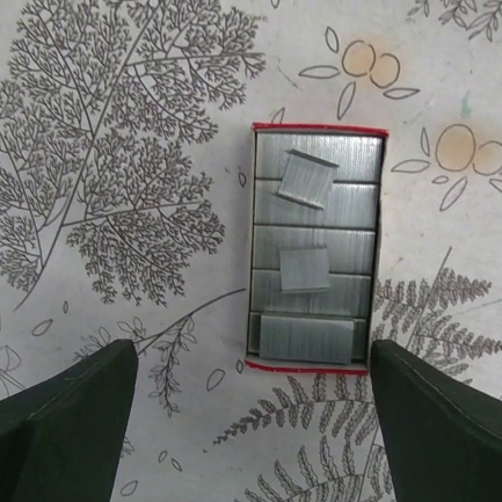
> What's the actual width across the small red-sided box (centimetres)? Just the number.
3.8
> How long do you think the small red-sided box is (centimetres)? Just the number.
7.2
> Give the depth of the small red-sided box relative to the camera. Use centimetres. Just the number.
14.1
